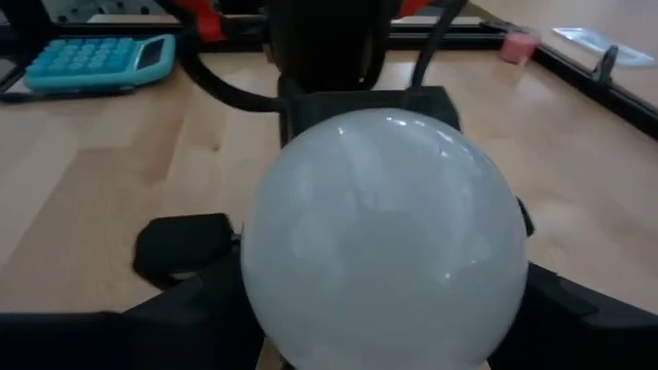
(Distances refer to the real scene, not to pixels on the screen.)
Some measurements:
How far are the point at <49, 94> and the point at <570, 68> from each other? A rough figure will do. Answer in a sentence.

The 3D distance between the point at <49, 94> and the point at <570, 68> comes to 66 cm.

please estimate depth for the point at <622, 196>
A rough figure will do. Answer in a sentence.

The point at <622, 196> sits 30 cm from the camera.

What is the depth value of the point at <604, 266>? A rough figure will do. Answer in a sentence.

Seen from the camera, the point at <604, 266> lies at a depth of 24 cm.

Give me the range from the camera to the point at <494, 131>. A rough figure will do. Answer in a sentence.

The depth at the point at <494, 131> is 37 cm.

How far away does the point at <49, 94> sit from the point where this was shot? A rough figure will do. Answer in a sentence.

Measured from the camera, the point at <49, 94> is 37 cm away.

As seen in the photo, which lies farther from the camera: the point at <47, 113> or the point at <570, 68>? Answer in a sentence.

Between the point at <47, 113> and the point at <570, 68>, the object deeper in the scene is the point at <570, 68>.

